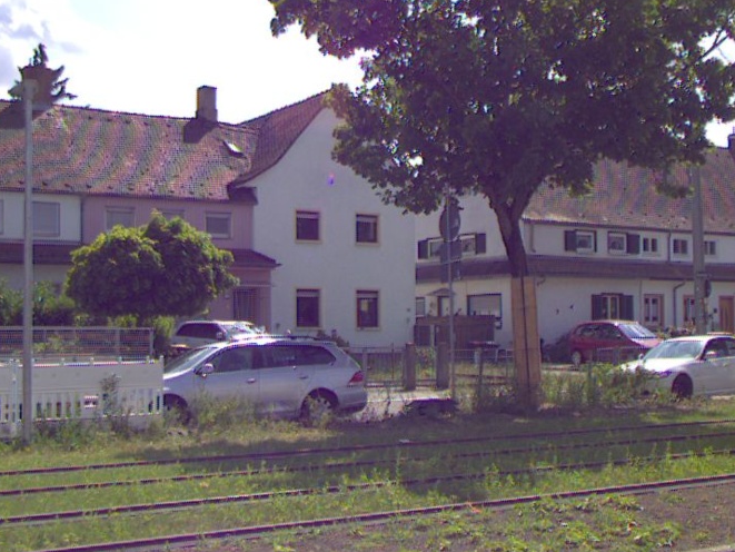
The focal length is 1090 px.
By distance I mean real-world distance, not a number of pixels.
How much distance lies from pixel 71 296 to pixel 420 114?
32.0 ft

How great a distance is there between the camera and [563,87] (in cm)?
1786

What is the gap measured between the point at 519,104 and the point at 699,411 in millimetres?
5629

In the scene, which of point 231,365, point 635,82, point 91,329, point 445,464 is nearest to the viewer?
point 445,464

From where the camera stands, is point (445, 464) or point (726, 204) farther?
point (726, 204)

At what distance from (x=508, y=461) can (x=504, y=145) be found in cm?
822

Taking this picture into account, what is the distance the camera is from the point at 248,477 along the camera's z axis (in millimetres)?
10433

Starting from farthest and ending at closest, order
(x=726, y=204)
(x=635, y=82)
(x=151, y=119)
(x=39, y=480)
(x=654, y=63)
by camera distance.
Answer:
(x=726, y=204)
(x=151, y=119)
(x=654, y=63)
(x=635, y=82)
(x=39, y=480)

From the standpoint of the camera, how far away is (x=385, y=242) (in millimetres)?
40328

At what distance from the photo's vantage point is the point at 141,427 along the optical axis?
575 inches

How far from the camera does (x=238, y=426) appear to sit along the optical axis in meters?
14.8

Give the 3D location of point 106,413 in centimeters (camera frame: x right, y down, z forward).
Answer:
(-364, 184, 1499)

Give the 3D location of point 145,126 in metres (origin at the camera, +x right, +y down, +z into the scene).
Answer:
(-7.94, -5.10, 38.59)

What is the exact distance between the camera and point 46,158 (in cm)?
3410

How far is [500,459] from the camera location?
39.4 ft

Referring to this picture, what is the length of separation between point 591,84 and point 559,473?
10.1 meters

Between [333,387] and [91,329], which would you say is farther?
[91,329]

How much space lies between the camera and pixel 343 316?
39.1 meters

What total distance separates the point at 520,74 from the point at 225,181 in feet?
64.1

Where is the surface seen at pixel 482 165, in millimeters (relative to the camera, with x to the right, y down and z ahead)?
(1923, -1805, 18881)

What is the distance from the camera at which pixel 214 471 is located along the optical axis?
10.7 meters

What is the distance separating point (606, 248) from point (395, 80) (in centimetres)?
2802

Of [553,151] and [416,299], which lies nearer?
[553,151]
